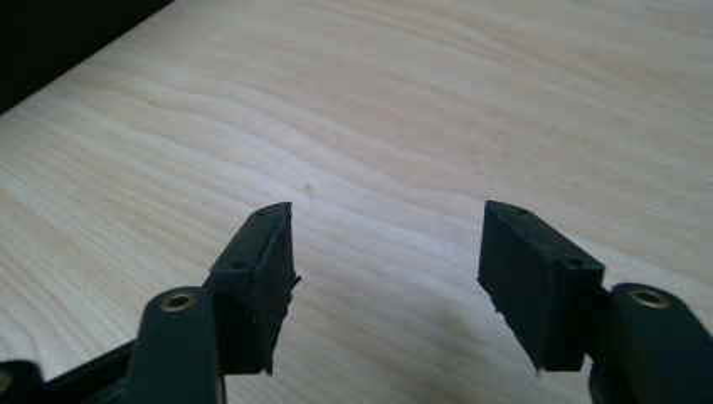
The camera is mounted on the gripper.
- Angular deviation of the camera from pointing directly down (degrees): 32
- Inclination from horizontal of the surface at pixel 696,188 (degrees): 0
